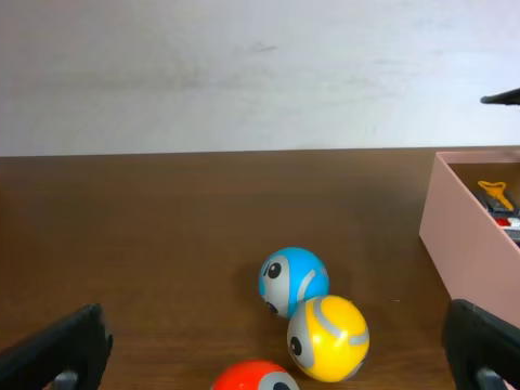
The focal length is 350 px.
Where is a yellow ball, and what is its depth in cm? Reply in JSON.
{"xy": [327, 326], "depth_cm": 23.3}
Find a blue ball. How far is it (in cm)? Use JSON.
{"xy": [294, 277], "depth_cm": 27.7}
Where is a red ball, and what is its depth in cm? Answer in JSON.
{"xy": [252, 374], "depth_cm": 20.4}
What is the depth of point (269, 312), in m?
0.31
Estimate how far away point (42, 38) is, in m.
0.55
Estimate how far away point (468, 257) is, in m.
0.29
